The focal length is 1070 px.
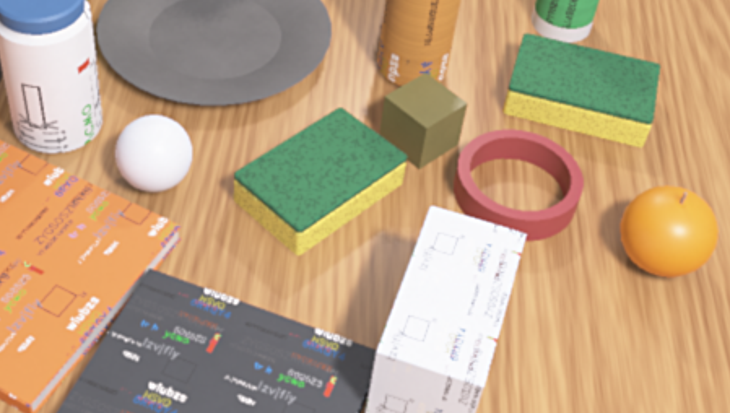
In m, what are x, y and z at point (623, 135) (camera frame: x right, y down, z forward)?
(0.206, -0.057, 0.876)

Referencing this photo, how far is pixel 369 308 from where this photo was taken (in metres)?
0.749

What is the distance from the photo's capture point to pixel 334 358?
2.284 ft

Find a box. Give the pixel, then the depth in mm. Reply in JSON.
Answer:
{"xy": [443, 330], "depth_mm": 643}

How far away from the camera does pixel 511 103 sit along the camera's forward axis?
0.882 metres

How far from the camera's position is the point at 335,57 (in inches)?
36.34

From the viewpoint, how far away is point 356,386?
2.245 ft

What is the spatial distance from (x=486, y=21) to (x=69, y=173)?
1.337ft

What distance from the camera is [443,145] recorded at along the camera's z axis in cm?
84.6

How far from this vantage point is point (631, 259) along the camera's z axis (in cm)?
78.6

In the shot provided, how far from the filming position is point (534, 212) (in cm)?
79.1

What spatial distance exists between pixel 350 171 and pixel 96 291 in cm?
20.4

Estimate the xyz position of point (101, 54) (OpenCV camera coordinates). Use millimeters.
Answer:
(-225, -130, 899)

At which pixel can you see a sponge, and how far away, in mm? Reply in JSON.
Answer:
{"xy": [319, 179], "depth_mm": 783}

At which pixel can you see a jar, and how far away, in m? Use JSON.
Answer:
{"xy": [47, 59], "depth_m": 0.741}
